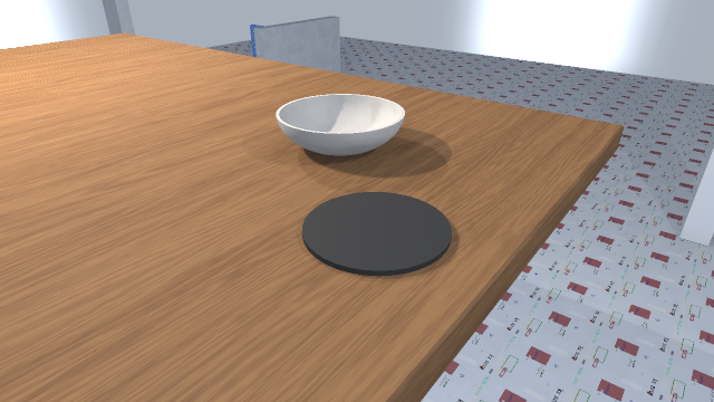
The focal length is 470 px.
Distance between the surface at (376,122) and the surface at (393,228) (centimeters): 20.0
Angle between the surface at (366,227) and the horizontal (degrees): 0
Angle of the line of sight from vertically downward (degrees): 62
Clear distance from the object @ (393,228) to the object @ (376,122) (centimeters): 5.8
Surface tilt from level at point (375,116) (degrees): 50
